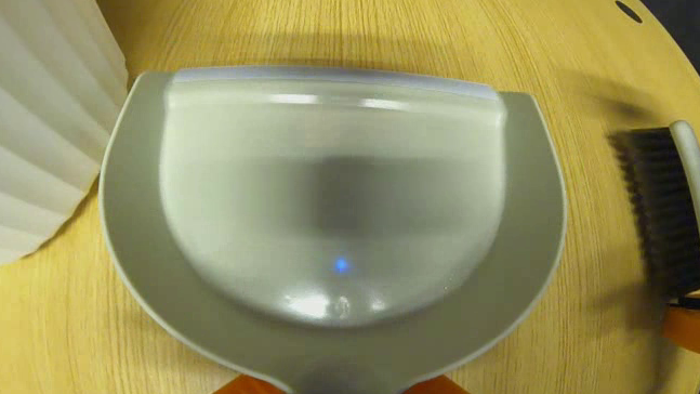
Q: Estimate depth: the spot at pixel (337, 163). Tell me briefly.
A: 14.5 centimetres from the camera.
Q: Compute the depth of the spot at pixel (294, 296) in camera coordinates. Tell me briefly.
A: 13.1 centimetres, roughly.
Q: What's the 3D distance the spot at pixel (294, 296) to the spot at pixel (357, 312)? Tell me briefly.
A: roughly 2.6 centimetres
Q: Please give distance of the spot at pixel (305, 323) from the spot at pixel (171, 170). Tell me briefly.
A: Just about 9.4 centimetres.
